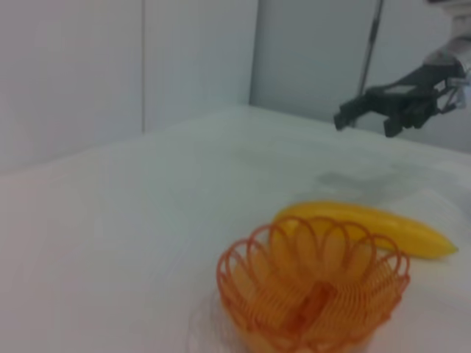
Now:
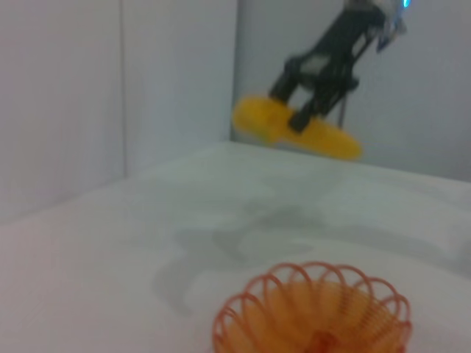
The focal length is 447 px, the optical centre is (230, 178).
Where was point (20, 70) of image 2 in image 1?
[45, 15]
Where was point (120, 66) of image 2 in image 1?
[143, 19]
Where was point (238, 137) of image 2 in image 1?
[257, 102]
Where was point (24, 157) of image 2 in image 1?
[46, 103]
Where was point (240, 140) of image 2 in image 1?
[259, 104]
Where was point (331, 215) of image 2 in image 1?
[344, 180]
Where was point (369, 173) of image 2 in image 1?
[387, 144]
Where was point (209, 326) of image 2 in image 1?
[215, 271]
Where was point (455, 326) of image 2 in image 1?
[457, 289]
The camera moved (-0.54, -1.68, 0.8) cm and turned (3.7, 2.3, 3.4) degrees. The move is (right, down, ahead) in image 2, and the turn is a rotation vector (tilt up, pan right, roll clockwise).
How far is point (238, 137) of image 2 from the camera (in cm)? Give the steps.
Same point in image 1: (257, 102)
Lens distortion: small
Corrected for the turn = (257, 102) rotated by (-3.7, -2.3, -3.4) degrees = (235, 131)
Shift in y = 131 - 137 = -6 px, too small to triangulate
Depth by eye ~ 104.9 cm
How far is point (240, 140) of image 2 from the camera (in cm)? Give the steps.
Same point in image 1: (259, 104)
Lens distortion: small
Corrected for the turn = (259, 104) rotated by (-3.7, -2.3, -3.4) degrees = (237, 132)
Shift in y = 132 - 140 = -8 px, too small to triangulate
Depth by eye ~ 105.0 cm
